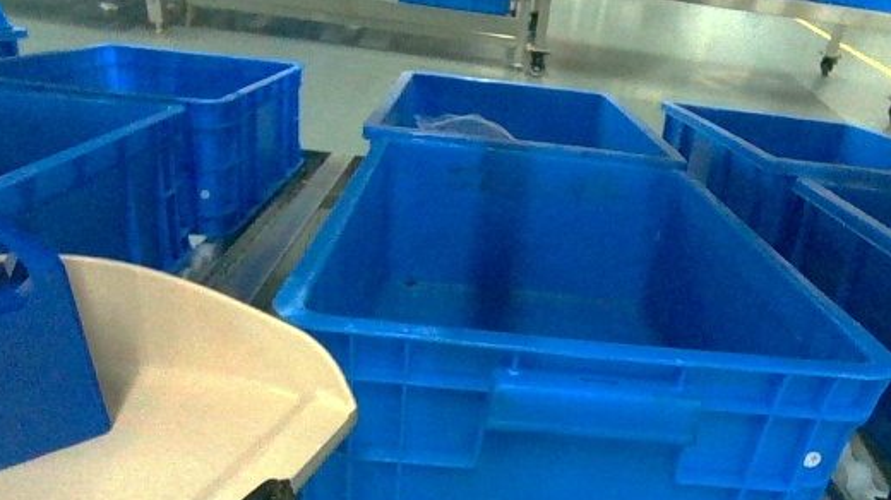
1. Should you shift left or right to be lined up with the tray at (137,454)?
Left.
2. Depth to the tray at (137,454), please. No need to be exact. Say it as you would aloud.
Twenty-eight centimetres.
